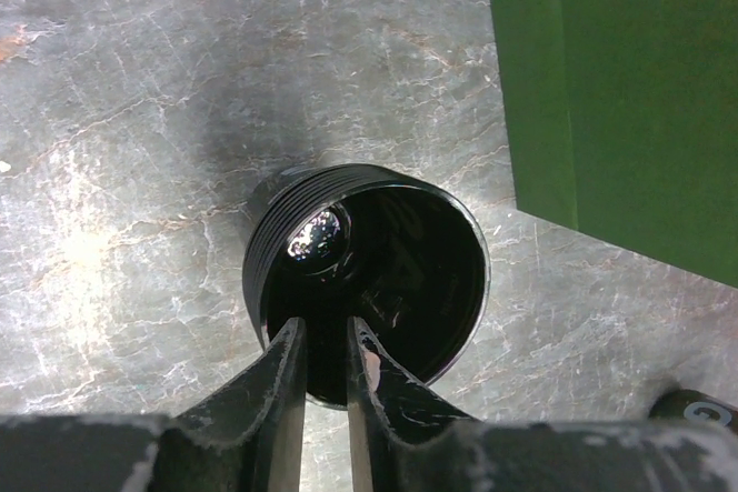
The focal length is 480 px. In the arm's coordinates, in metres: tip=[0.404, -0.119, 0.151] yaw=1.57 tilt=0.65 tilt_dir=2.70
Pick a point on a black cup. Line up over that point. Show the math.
Black cup: at (367, 249)
Where the gripper would land: (253, 231)
Error right in the image ≈ 0.051 m
Error up in the image ≈ -0.003 m
Image right, in the arm's axes = (cos(yaw), sin(yaw)) = (cos(1.57), sin(1.57)) = (0.001, 1.000)
Image up, in the arm's axes = (-sin(yaw), cos(yaw)) = (-1.000, 0.001)
Move = error right × image right + error up × image up = 0.051 × (0.001, 1.000) + (-0.003) × (-1.000, 0.001) = (0.003, 0.051) m
Target = tip + move = (0.404, -0.119) + (0.003, 0.051) = (0.407, -0.068) m
Distance to move = √(0.003² + 0.051²) = 0.051 m
Already lined up (within 0.02 m)? 0.051 ≥ 0.02, so no
